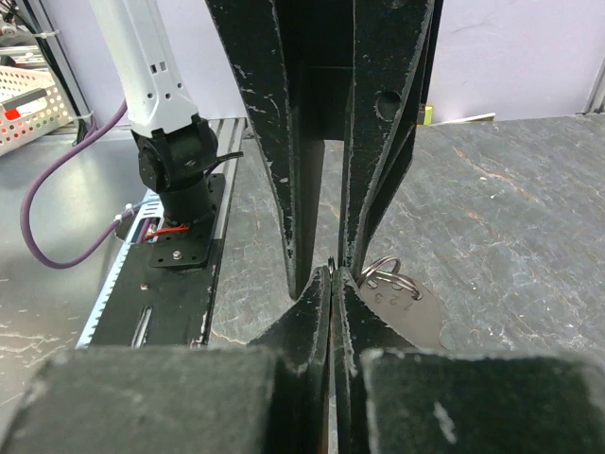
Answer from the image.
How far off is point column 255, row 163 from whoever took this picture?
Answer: The picture puts point column 255, row 163 at a depth of 68.5 cm.
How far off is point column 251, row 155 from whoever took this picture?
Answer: The picture puts point column 251, row 155 at a depth of 70.8 cm.
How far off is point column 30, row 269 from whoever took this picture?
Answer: The picture puts point column 30, row 269 at a depth of 52.9 cm.
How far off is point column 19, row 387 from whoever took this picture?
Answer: The picture puts point column 19, row 387 at a depth of 40.3 cm.
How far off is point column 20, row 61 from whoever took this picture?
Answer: The picture puts point column 20, row 61 at a depth of 107.0 cm.
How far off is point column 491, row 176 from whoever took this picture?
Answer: The picture puts point column 491, row 176 at a depth of 60.4 cm.
